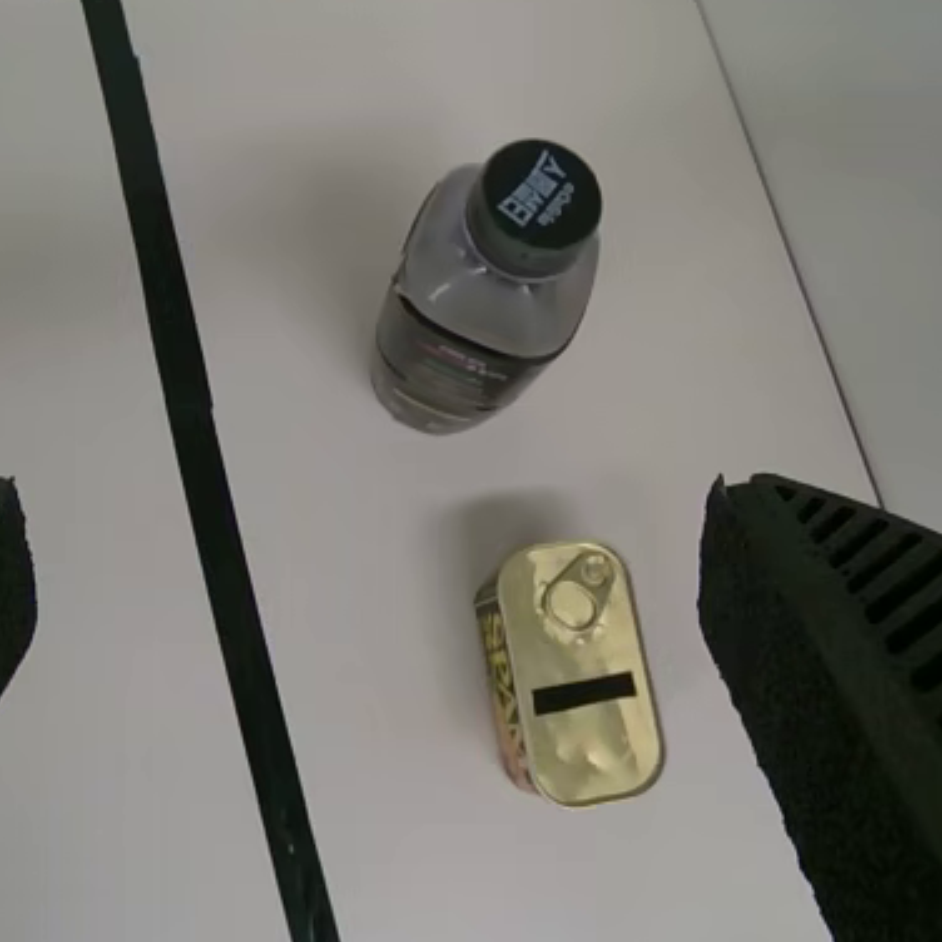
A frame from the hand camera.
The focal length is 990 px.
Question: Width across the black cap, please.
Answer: 38 mm

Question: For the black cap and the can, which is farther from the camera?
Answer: the can

